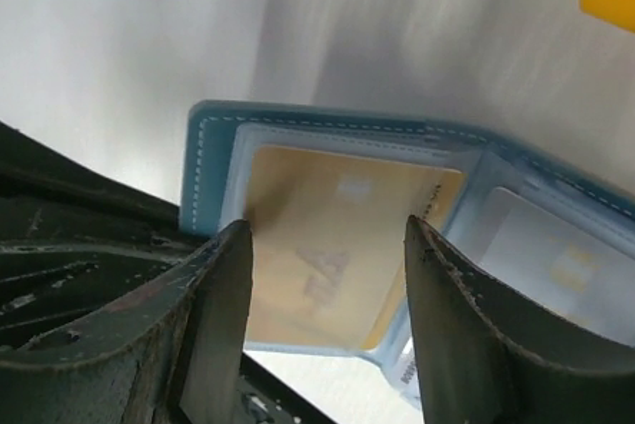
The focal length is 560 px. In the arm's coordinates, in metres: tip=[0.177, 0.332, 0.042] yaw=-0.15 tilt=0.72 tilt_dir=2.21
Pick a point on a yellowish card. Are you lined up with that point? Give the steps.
Yellowish card: pixel (329, 214)
Spot straight below the gripper: (334, 227)
Error right in the picture ≈ -0.002 m
Error up in the picture ≈ 0.004 m
Picture right, in the arm's axes = (cos(yaw), sin(yaw)) = (cos(-0.15), sin(-0.15)) = (0.989, -0.149)
Picture up, in the arm's axes = (-sin(yaw), cos(yaw)) = (0.149, 0.989)
Move = error right × picture right + error up × picture up = -0.002 × (0.989, -0.149) + 0.004 × (0.149, 0.989) = (-0.001, 0.004) m
New position = tip + move = (0.177, 0.332) + (-0.001, 0.004) = (0.176, 0.336) m
Distance to move = √((-0.001)² + 0.004²) = 0.004 m
Lined up (within 0.02 m)? 0.004 < 0.02, so yes
